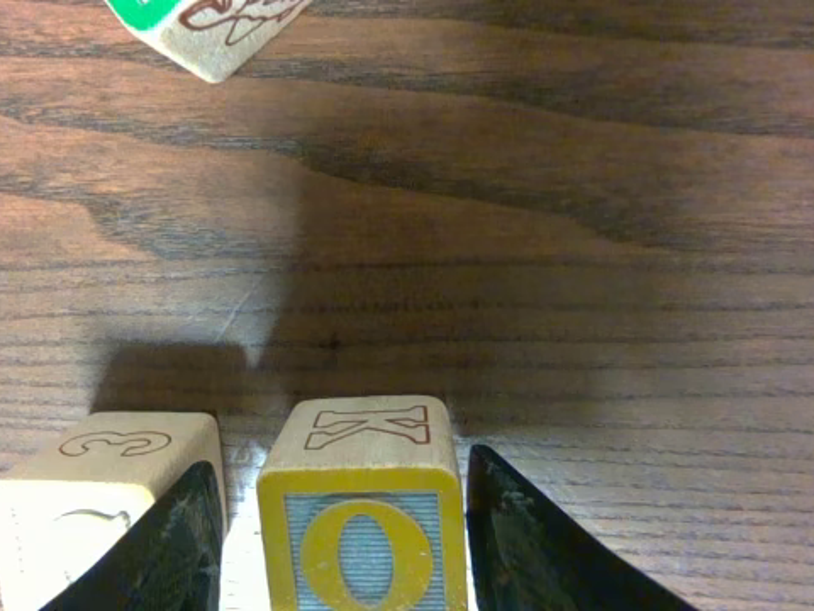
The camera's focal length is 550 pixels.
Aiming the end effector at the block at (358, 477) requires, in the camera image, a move up.
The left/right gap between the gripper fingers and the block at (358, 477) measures 5 mm right.
